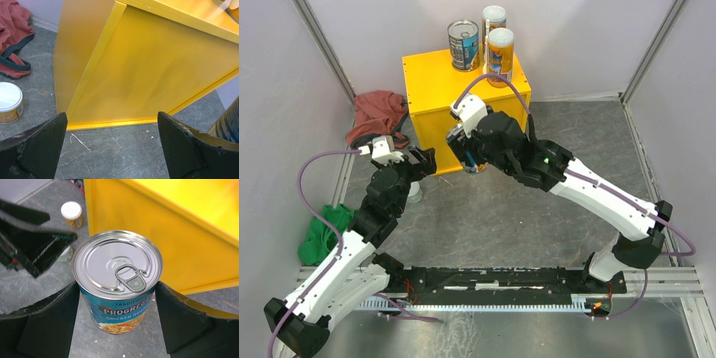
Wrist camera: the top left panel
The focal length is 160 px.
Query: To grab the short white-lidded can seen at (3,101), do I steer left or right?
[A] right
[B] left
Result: [B]
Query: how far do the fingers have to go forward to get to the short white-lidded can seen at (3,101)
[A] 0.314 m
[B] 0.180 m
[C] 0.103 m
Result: [C]
